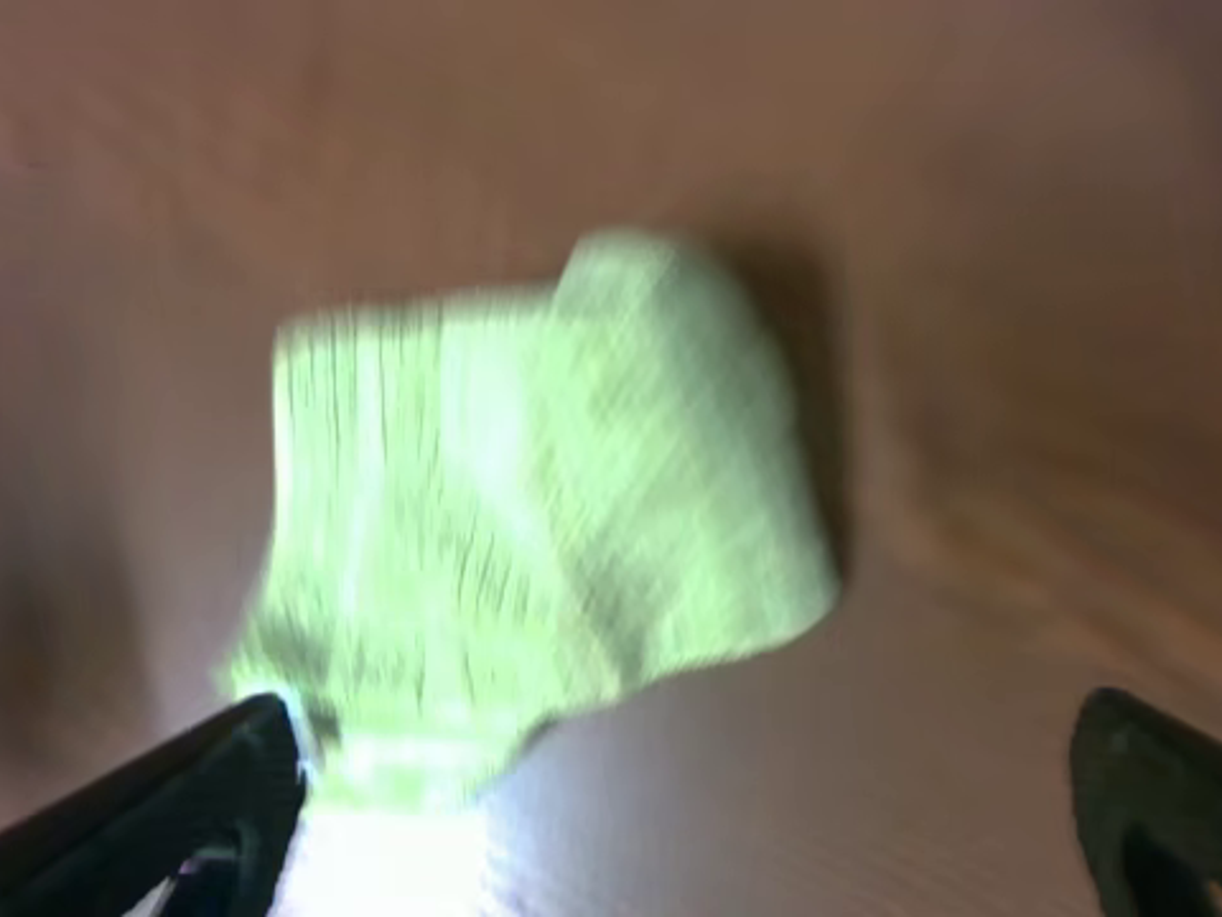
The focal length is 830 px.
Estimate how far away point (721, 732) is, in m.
0.259
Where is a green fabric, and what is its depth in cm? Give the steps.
Location: (546, 536)
Opposite edges: (256, 598), (794, 442)
Span in the image = √((794 − 256)² + (598 − 442)²) = 560 px
Physical span ≈ 18.9 cm
Distance = focal length × physical span ÷ span in the image = 830 × 18.9 ÷ 560 = 28.0 cm
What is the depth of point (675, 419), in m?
0.268
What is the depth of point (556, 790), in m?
0.263
